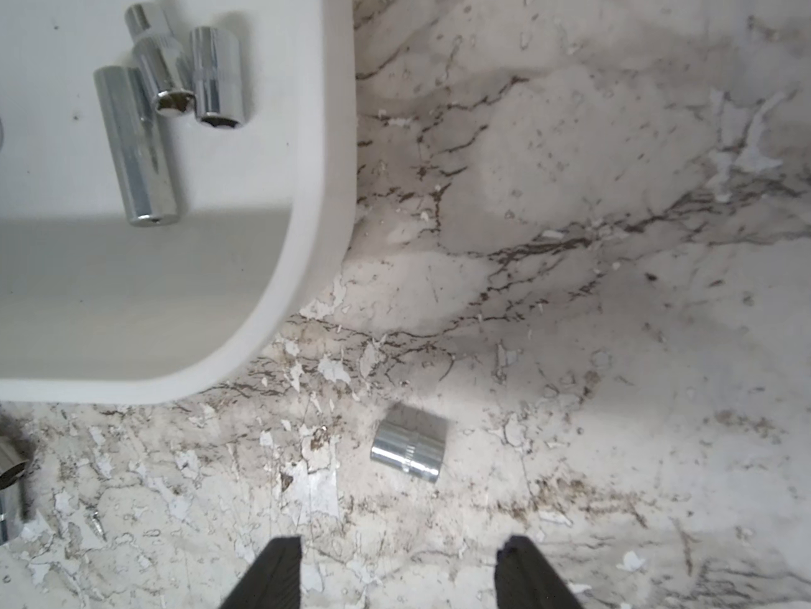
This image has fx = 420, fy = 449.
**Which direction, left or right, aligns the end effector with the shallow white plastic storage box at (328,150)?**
left

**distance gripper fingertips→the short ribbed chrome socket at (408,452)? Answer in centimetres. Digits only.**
4.8

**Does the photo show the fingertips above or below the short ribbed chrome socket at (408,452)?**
below

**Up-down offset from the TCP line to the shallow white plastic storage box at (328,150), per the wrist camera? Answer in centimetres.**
8.0 up

